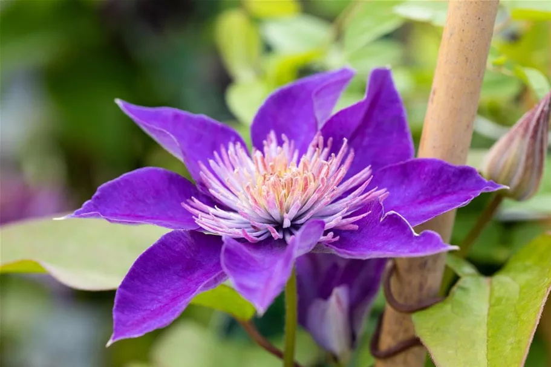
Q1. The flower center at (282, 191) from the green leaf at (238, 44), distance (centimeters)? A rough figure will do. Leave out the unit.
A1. 18

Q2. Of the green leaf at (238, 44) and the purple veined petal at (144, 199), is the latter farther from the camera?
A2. no

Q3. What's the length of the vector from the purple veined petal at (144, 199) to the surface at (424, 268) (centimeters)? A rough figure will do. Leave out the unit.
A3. 8

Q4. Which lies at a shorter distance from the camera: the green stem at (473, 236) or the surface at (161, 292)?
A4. surface at (161, 292)

